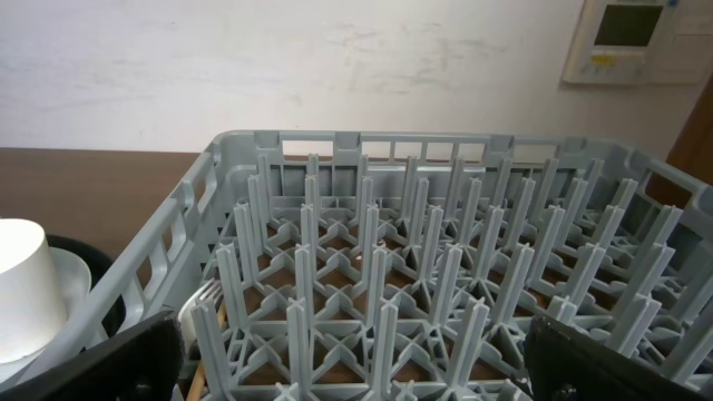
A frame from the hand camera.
How far away does the cream-white cup at (33,311) sit from the point where this was shot?
A. 16 centimeters B. 25 centimeters
-> B
Left or right: where is the cream-white cup at (33,311) relative to the jaws?
A. right B. left
-> B
